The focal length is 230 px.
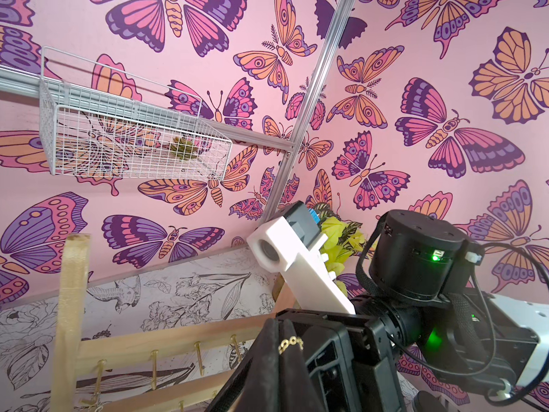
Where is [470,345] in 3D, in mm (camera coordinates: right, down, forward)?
(159, 105, 185)

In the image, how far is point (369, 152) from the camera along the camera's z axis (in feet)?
2.302

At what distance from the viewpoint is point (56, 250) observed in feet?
1.651

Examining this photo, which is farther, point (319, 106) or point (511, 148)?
point (319, 106)

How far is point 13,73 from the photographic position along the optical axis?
33.9 centimetres

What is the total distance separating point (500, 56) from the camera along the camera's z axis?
503 mm

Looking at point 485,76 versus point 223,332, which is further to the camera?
point 485,76

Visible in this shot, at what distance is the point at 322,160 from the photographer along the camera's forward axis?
0.810m

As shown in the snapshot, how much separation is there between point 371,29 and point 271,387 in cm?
87.5

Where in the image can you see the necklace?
[289, 342]

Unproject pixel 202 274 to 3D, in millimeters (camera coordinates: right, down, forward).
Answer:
(-218, 194, 711)

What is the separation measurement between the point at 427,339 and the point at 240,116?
627 mm

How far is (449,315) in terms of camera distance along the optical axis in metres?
0.195

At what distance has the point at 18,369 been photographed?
38.5 centimetres

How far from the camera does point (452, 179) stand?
0.572 metres

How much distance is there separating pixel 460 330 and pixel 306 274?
14.1 cm

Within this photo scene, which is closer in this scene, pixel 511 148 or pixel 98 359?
pixel 98 359

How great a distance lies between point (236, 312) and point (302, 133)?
0.594 metres
